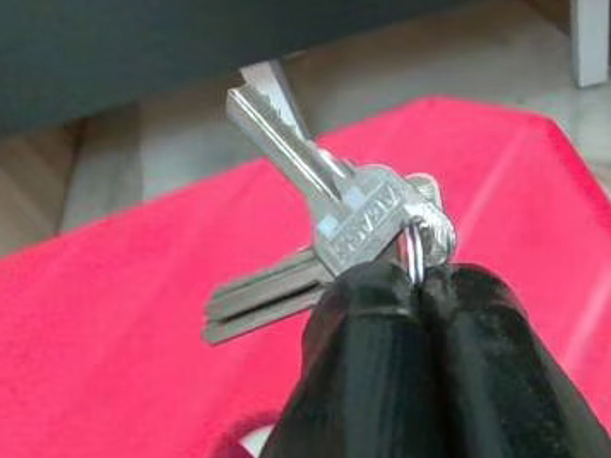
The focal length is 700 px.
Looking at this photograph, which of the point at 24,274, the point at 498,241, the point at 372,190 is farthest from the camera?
the point at 24,274

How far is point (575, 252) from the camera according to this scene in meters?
0.19

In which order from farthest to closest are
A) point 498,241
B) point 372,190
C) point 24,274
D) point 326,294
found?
point 24,274, point 498,241, point 372,190, point 326,294

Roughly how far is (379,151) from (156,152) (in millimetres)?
874

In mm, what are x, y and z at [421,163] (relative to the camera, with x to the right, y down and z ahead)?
(41, -23, 239)

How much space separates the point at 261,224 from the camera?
0.805ft

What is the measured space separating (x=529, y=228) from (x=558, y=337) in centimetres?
4.0

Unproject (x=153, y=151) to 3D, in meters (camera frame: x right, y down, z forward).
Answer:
(-0.227, -0.116, 1.092)

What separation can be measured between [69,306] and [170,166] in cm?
81.6

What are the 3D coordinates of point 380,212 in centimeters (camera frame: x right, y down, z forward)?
(1.2, -0.2, 10.9)

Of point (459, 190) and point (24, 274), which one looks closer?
point (459, 190)

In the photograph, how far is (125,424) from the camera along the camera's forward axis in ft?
0.68

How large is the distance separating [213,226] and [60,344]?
64 mm

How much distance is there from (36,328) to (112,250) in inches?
1.48

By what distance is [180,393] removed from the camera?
0.680 feet

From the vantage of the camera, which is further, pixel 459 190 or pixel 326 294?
pixel 459 190

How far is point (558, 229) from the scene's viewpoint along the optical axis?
19.9 centimetres

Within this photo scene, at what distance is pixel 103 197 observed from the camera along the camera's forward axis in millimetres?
1056

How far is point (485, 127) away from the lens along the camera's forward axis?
0.786 feet

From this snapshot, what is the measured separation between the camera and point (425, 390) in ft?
0.21

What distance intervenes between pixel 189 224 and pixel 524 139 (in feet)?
0.40

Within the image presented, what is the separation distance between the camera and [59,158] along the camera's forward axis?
1079mm
